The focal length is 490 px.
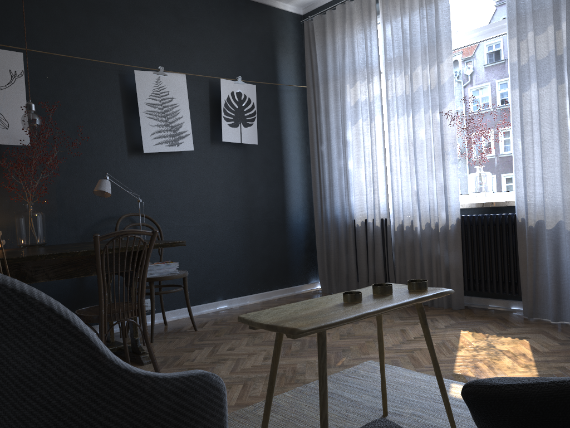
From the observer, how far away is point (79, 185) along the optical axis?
12.2ft

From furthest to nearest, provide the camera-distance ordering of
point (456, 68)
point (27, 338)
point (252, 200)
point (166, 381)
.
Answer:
point (252, 200), point (456, 68), point (166, 381), point (27, 338)

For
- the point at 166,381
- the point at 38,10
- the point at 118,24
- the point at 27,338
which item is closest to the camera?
the point at 27,338

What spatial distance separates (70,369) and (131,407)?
0.39 ft

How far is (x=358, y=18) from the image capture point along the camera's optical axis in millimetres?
4502

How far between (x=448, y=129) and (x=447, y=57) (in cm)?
56

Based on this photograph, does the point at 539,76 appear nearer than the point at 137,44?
Yes

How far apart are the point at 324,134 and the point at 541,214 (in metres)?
2.19

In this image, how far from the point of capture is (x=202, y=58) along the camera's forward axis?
4.46 m

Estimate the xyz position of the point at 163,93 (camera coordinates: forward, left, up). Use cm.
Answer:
(410, 101, 107)

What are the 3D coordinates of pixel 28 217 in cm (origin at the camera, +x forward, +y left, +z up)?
(320, 166, 3)

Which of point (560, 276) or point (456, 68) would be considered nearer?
point (560, 276)

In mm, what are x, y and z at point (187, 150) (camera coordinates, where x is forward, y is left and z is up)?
(4346, 855, 626)

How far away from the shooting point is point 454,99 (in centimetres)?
386

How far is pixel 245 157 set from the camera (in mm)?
4750

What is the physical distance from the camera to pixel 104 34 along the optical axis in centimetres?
389

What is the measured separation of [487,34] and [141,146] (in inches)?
116

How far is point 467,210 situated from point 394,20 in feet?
5.61

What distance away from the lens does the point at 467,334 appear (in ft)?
10.4

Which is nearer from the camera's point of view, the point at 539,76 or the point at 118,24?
the point at 539,76

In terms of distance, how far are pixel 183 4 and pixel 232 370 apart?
10.6 ft

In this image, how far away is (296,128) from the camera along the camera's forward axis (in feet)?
17.1

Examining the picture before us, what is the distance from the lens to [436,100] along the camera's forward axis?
3920 mm
